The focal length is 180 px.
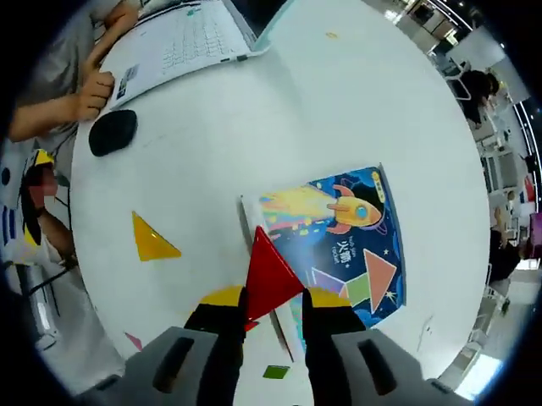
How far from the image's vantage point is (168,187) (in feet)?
0.569

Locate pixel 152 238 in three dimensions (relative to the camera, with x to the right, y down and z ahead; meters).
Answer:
(-0.137, 0.037, 0.165)

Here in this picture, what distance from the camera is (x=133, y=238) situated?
0.528ft

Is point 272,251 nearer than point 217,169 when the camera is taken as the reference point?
Yes

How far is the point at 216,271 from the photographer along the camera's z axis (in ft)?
0.564

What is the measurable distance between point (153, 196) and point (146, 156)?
2.07 inches

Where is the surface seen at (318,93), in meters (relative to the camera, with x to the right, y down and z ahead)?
(0.064, -0.158, 0.212)

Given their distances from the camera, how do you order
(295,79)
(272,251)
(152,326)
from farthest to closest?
1. (295,79)
2. (152,326)
3. (272,251)

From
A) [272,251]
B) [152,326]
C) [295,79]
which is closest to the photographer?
[272,251]

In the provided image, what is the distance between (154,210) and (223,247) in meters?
0.090

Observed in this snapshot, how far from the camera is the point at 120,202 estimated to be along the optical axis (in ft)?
0.531

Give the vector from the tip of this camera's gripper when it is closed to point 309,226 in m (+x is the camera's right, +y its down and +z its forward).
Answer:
(0.023, -0.035, 0.039)

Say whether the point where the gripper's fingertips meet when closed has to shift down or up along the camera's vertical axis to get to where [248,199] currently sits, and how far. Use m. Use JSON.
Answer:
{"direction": "up", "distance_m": 0.061}

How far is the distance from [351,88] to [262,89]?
0.485ft

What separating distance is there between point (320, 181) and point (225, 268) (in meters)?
0.133

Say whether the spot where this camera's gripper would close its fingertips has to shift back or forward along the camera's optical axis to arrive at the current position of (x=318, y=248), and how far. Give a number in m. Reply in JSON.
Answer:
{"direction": "forward", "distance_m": 0.038}

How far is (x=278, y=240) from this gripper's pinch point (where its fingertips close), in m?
0.042

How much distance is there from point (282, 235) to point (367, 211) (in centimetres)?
9.8

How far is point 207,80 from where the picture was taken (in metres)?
0.192

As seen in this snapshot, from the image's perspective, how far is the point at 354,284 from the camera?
0.165 metres

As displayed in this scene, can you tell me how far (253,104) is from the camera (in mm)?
196

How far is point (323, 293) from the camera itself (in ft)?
0.319

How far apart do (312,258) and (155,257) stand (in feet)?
0.559

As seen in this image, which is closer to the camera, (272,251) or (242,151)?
(272,251)

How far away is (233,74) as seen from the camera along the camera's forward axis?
198 millimetres

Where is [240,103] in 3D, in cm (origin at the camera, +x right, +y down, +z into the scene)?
(-4.1, -12.6, 19.4)
